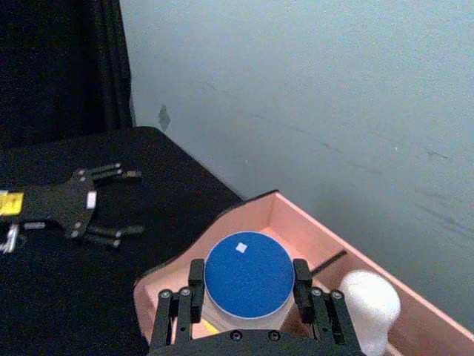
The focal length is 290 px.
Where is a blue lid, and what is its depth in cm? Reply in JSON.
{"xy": [249, 277], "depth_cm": 15.2}
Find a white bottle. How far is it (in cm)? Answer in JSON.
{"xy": [372, 300], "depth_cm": 17.3}
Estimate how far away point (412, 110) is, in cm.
29.3
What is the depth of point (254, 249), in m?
0.160
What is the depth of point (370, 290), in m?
0.179
